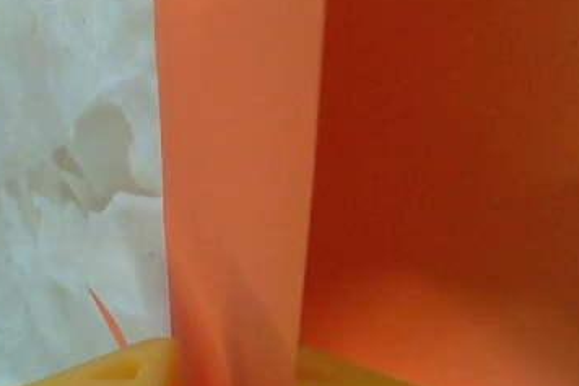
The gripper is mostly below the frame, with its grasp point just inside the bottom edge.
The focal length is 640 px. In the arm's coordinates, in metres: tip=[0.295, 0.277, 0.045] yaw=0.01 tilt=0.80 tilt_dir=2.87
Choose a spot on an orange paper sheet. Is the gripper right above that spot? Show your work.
Orange paper sheet: pixel (443, 158)
Going straight down, the gripper lands at: (349, 285)
Error right in the picture ≈ 0.016 m
Error up in the picture ≈ 0.028 m
Picture right, in the arm's axes = (cos(yaw), sin(yaw)) = (cos(0.01), sin(0.01)) = (1.000, 0.010)
Picture up, in the arm's axes = (-sin(yaw), cos(yaw)) = (-0.010, 1.000)
Move = error right * picture right + error up * picture up = 0.016 * (1.000, 0.010) + 0.028 * (-0.010, 1.000) = (0.016, 0.028) m
Goal = tip + move = (0.295, 0.277) + (0.016, 0.028) = (0.311, 0.305) m
Distance to move = sqrt(0.016^2 + 0.028^2) = 0.032 m
Lined up (within 0.02 m)? 0.032 >= 0.02, so no
